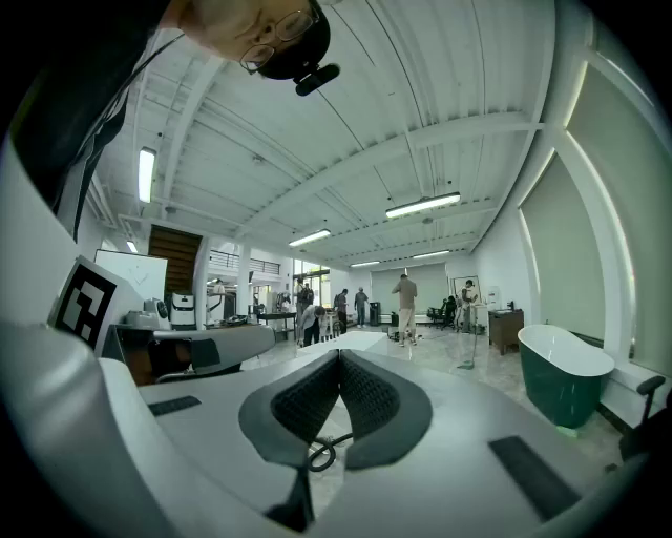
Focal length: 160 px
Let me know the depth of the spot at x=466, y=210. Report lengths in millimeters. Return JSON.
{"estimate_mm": 2500}

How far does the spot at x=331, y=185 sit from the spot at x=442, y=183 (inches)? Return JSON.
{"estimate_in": 70.4}

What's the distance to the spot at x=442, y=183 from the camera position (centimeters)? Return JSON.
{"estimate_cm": 208.2}

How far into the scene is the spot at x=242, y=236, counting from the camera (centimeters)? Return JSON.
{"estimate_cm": 365.0}

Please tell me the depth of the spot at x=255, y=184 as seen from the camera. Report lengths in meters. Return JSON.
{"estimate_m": 2.087}

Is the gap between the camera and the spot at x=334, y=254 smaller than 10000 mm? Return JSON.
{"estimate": true}

